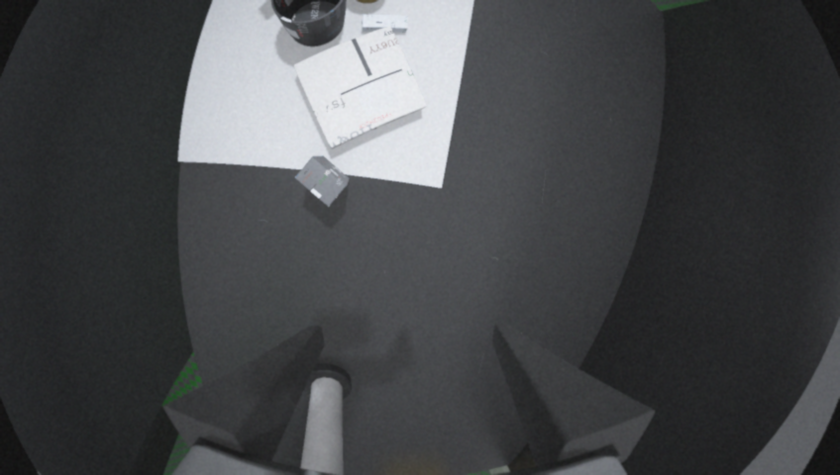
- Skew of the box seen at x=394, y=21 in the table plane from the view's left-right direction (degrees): 0
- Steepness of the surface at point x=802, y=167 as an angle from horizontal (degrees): 90
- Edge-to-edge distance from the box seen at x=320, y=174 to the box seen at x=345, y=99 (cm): 1.5
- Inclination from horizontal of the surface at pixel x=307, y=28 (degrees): 89
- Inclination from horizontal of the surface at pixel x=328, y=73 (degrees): 0
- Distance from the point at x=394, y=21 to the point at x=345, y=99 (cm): 13.4
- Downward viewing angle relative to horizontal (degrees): 69
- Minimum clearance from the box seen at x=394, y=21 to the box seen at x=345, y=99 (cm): 0.5
